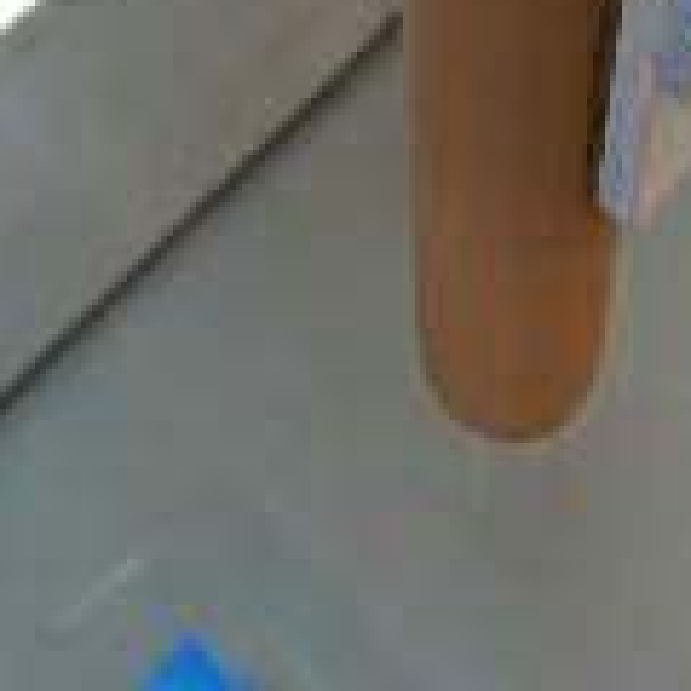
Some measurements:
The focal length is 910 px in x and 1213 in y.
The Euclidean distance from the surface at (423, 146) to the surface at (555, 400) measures 5 cm.
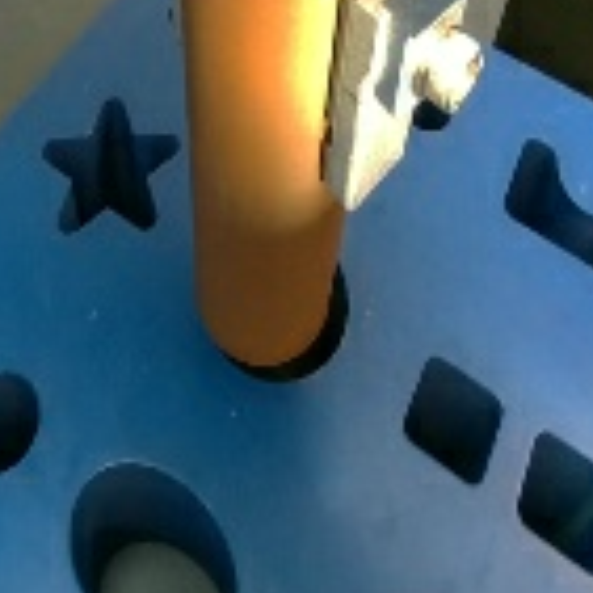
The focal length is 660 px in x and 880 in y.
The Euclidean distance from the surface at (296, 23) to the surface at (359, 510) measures 10 cm.
